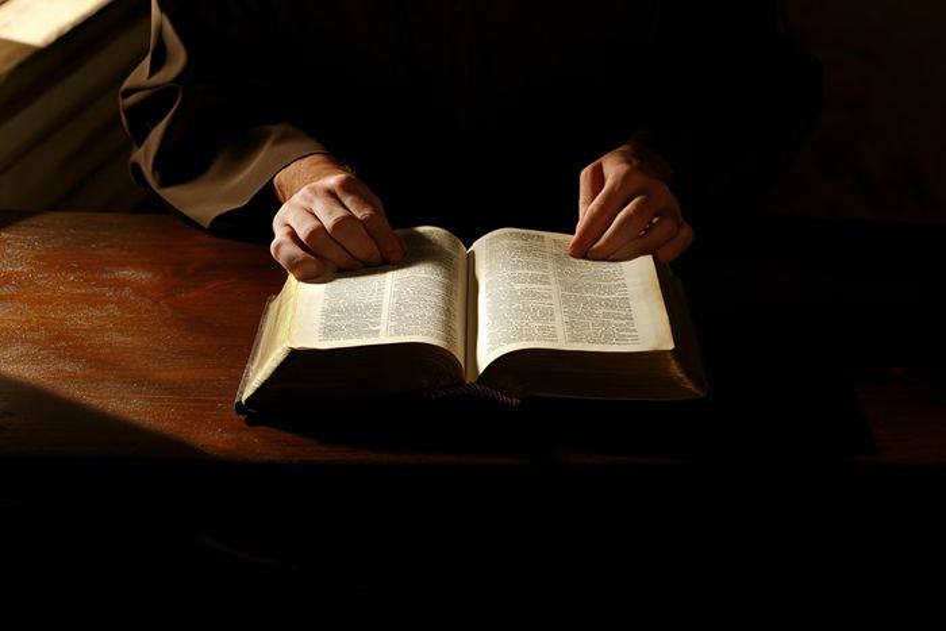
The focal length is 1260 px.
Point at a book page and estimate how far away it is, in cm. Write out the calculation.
Pixel: (562, 299)
Edge pixels: (479, 285), (668, 320)
Apparent size = √((668 - 479)² + (320 - 285)²) = 192 px
Physical size ≈ 13.6 cm
Distance from the camera = focal length × physical size / apparent size = 1260 × 13.6 / 192 = 89.2 cm
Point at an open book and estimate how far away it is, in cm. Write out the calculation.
Pixel: (480, 324)
Edge pixels: (257, 337), (687, 320)
Apparent size = √((687 - 257)² + (337 - 320)²) = 430 px
Physical size ≈ 29.7 cm
Distance from the camera = focal length × physical size / apparent size = 1260 × 29.7 / 430 = 87.0 cm
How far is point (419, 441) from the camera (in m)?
0.89
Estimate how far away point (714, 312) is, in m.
1.02
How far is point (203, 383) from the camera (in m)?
0.92
